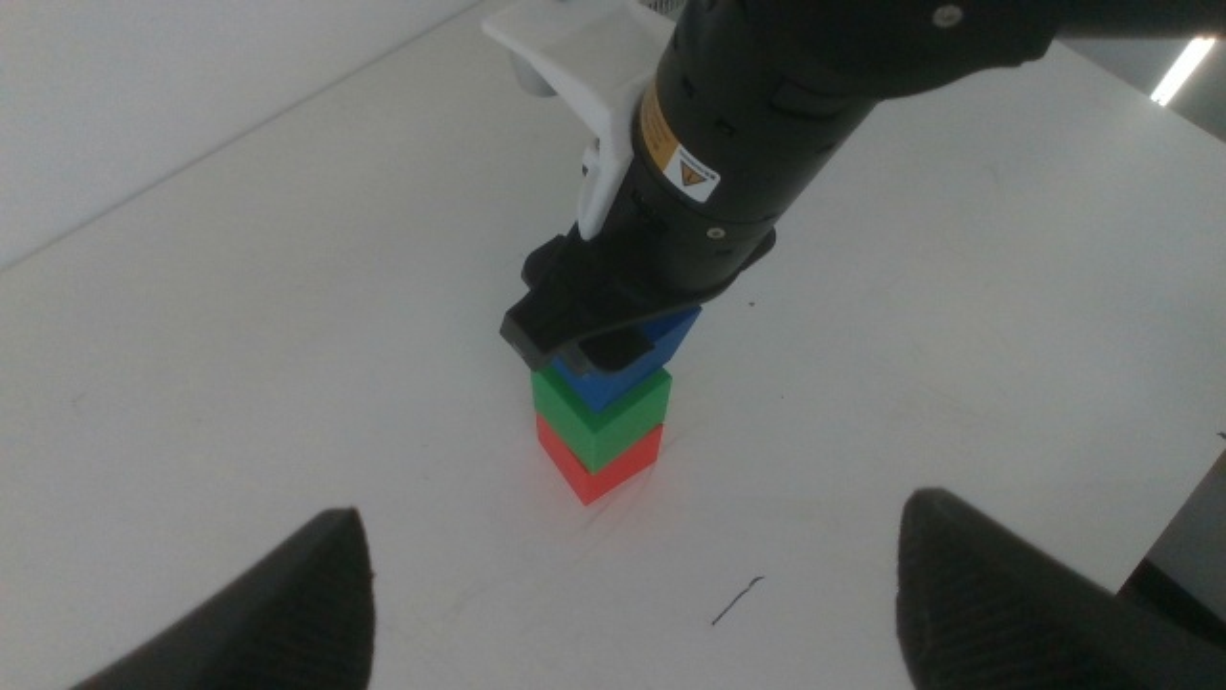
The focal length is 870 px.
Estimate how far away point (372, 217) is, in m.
0.622
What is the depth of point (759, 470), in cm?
50.9
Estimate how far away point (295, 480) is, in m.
0.509
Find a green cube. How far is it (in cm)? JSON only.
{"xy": [598, 434], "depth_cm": 40.6}
